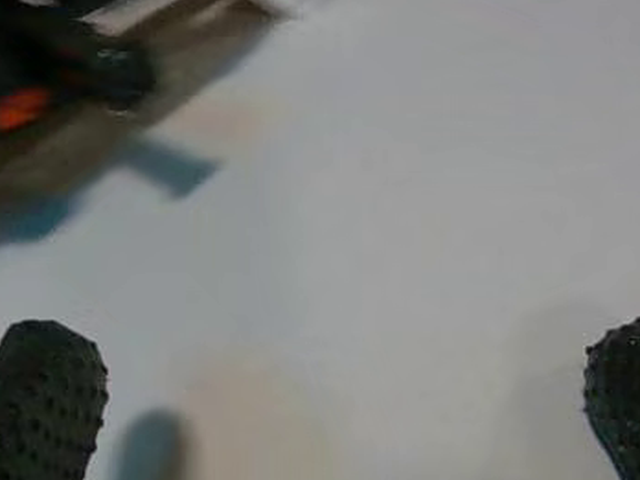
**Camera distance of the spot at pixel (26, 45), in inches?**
5.6 inches

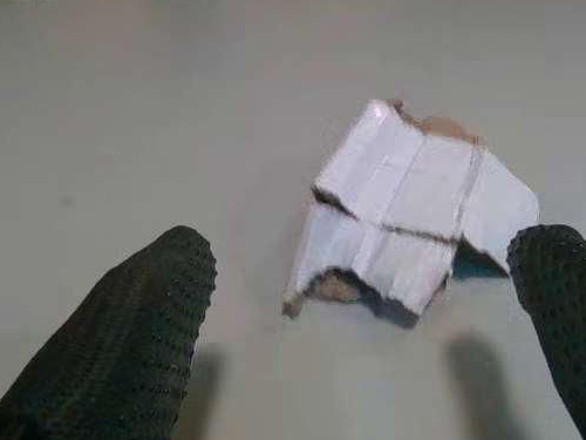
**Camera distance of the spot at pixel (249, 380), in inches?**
5.1 inches

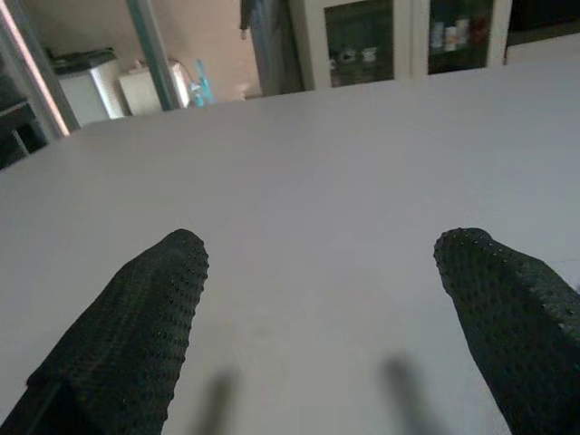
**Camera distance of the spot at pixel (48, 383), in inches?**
2.1 inches

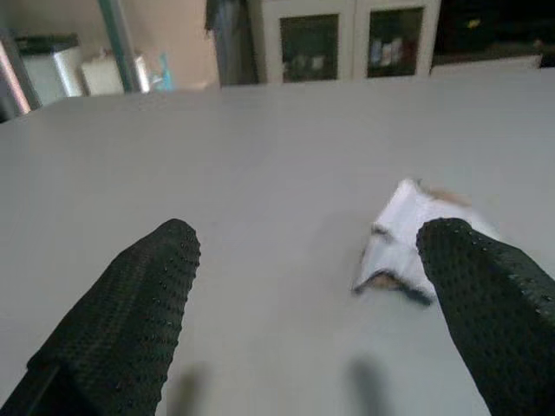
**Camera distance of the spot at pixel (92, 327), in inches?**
2.4 inches

